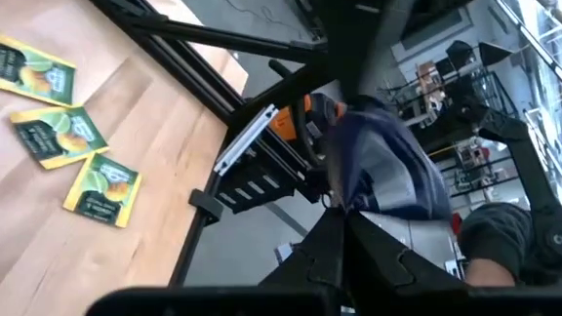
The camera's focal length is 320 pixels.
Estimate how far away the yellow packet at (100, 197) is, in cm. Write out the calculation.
True size ≈ 7.2 cm
Edges: (93, 218), (114, 162)
Apparent size = √((114 - 93)² + (218 - 162)²) = 60 px
Distance = focal length · true size / apparent size = 320 · 7.2 / 60 = 38.4 cm
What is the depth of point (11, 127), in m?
0.32
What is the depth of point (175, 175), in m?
0.47
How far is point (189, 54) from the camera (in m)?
0.55
